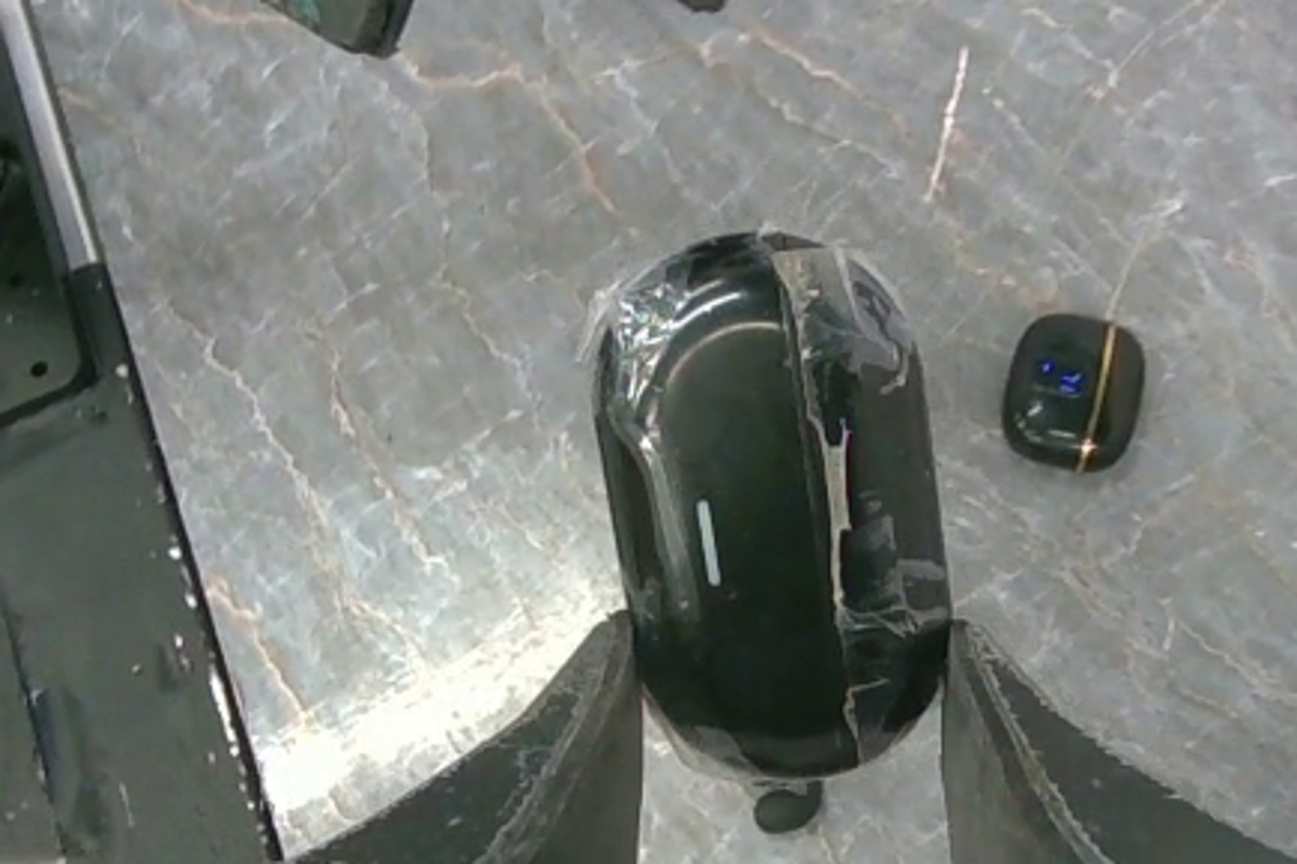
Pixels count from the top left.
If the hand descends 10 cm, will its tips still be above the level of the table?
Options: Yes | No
Yes

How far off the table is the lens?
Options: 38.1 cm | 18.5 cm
38.1 cm

